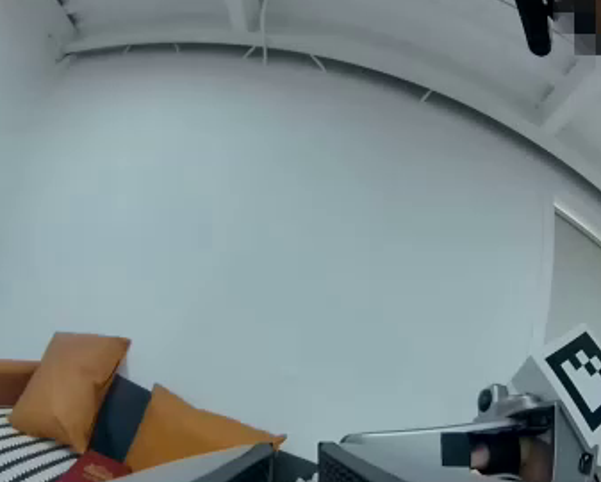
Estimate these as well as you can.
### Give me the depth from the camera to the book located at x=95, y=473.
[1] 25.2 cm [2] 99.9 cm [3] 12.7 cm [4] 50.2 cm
[4]

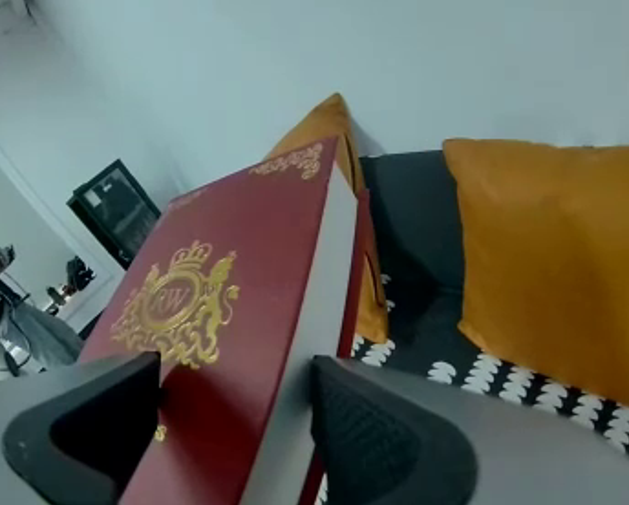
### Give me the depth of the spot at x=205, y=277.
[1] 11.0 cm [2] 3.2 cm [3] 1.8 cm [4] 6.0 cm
[1]

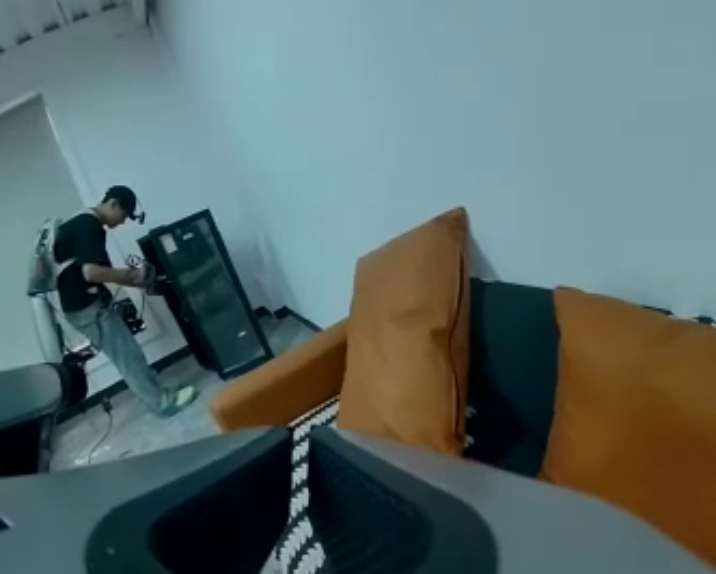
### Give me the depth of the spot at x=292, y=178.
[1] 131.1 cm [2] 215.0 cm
[1]

